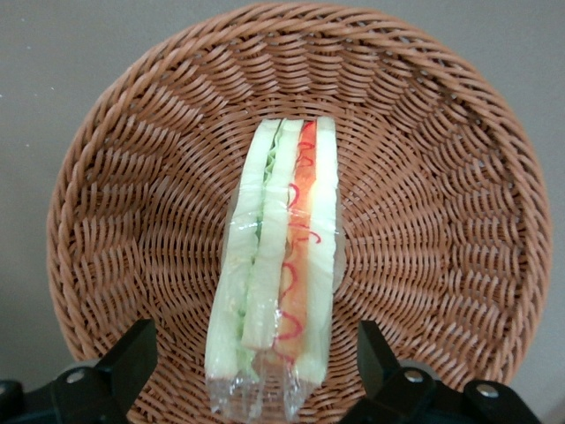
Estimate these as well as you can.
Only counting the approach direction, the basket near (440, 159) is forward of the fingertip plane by 2.8 in.
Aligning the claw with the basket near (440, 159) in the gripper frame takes 4.5 in to the right and 3.1 in up.
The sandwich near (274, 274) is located 1.4 in from the end effector's fingertips.
